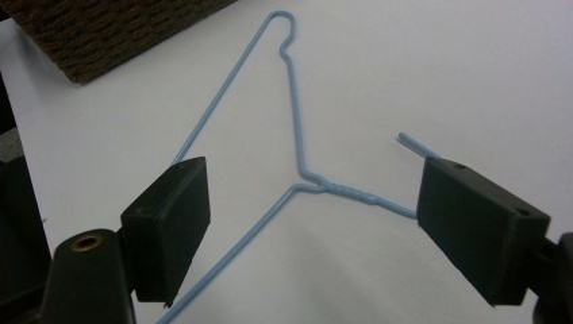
Q: Estimate the distance from the camera to the white table at (439, 74). Tell me briefly.
A: Somewhere near 24.0 cm.
Q: how far away is the surface at (557, 69) from the camera in this shot
Tell me briefly.
A: 22.3 cm, roughly.
Q: The surface at (49, 105) is it farther from camera than the surface at (269, 249)?
A: Yes
